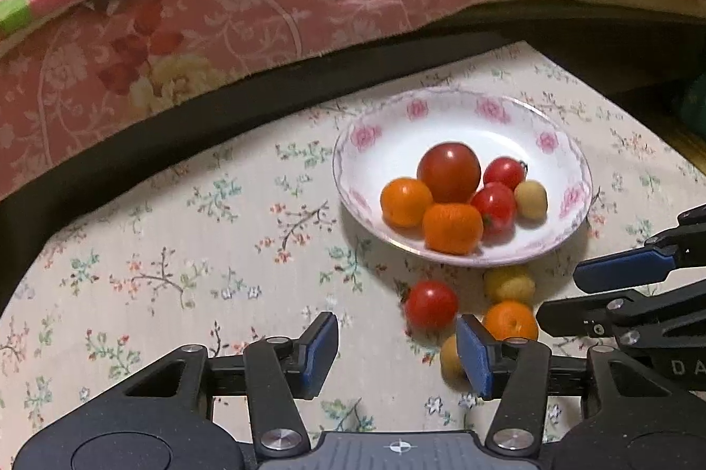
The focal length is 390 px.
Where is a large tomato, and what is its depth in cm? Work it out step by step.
Position in the image: (448, 169)
Opposite edges: (417, 172), (480, 172)
Span in the image = 480 − 417 = 63 px
Real span ≈ 4.2 cm
Depth = focal length × real span / span in the image = 390 × 4.2 / 63 = 26.0 cm
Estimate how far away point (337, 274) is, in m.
0.244
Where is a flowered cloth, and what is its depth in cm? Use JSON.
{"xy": [238, 243], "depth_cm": 25.8}
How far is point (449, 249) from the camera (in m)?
0.223
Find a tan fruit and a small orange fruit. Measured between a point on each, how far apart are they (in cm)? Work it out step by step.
Tan fruit: at (531, 195), depth ≈ 24.6 cm
Small orange fruit: at (405, 200), depth ≈ 23.6 cm
Gap across the image ≈ 8.3 cm
Depth gap = 24.6 − 23.6 = 1.0 cm
Distance = √(gap across the image² + depth gap²) = √(8.3² + 1.0²) = 8.4 cm
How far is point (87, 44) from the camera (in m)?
0.216
